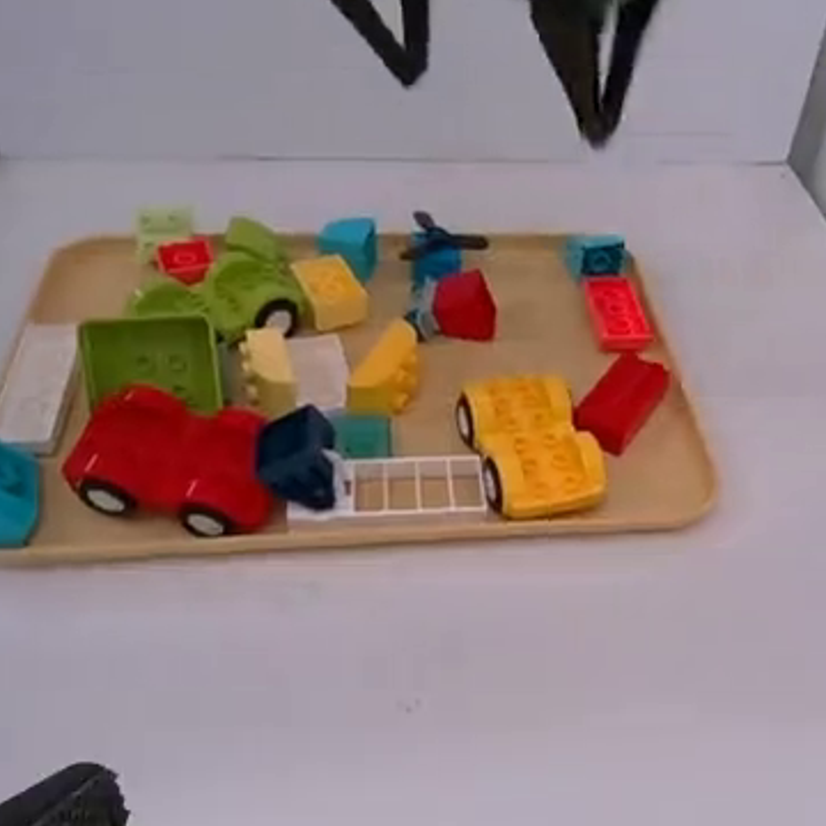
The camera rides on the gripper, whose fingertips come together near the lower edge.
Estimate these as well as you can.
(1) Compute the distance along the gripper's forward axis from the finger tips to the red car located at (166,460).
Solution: Roughly 31.2 cm
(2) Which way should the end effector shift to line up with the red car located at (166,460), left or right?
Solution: Left
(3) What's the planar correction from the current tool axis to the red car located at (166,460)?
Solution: Left 18.3 cm / down 10.2 cm
